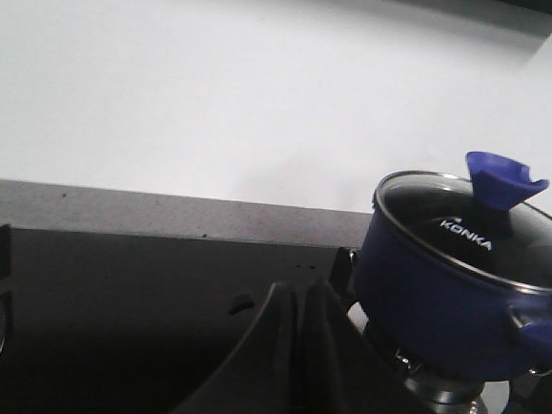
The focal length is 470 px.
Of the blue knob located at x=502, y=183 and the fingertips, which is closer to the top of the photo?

The blue knob located at x=502, y=183 is closer to the top edge than the fingertips.

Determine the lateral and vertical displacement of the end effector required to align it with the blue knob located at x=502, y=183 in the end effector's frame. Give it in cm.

It's 14.1 cm to the right and 4.3 cm down in the gripper's frame.

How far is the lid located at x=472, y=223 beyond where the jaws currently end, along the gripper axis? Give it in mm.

Around 198 mm to go.

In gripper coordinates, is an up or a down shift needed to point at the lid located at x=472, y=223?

For pointing at the lid located at x=472, y=223, the required vertical shift in the end effector's frame is down.

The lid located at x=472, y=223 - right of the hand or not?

Yes.

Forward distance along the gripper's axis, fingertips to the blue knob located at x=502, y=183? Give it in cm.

About 20.6 cm, forward only.

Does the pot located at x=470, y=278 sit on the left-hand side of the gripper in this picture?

No.

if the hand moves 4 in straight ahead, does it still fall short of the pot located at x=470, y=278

Yes.

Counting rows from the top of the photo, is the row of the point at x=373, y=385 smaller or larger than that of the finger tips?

The row number is larger for the point at x=373, y=385.

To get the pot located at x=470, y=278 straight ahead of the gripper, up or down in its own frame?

For pointing at the pot located at x=470, y=278, the required vertical shift in the gripper's frame is down.

